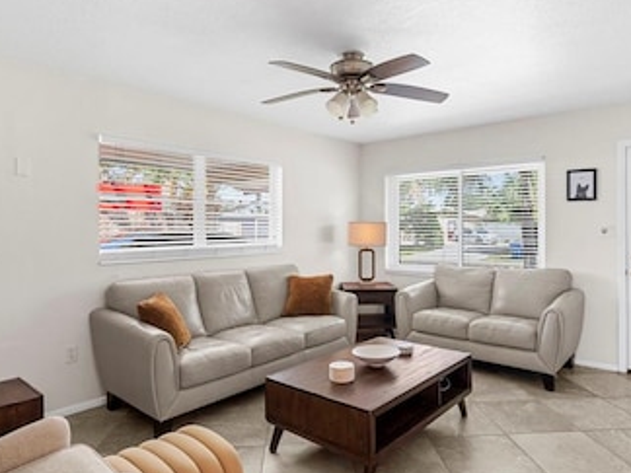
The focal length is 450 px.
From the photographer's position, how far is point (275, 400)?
253 centimetres

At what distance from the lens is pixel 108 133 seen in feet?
11.1

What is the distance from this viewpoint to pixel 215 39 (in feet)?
8.35

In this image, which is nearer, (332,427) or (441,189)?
(332,427)

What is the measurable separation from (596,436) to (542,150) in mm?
2608

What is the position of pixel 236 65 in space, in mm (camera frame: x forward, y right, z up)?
(2932, -503, 1115)

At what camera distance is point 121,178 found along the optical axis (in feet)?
11.6

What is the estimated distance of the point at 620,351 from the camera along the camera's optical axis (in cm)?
385

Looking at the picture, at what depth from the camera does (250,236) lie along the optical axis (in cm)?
451

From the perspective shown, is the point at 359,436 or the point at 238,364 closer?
the point at 359,436

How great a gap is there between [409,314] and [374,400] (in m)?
2.12

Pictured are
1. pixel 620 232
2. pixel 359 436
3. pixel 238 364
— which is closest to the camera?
pixel 359 436

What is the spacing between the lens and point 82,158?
3.26 m

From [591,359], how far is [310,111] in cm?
337

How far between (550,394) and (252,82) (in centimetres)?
323

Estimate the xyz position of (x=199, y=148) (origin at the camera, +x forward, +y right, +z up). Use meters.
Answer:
(3.97, -1.00, 0.77)

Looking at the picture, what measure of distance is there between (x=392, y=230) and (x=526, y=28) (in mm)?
3289

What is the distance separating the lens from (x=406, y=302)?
429 centimetres

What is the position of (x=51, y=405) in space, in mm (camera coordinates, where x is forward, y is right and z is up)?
(3074, -1738, -1116)

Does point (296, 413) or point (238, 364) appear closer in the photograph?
point (296, 413)

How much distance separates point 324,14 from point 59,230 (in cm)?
227

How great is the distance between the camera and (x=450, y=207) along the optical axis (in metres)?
5.02

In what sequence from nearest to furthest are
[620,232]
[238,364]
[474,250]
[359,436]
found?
[359,436]
[238,364]
[620,232]
[474,250]
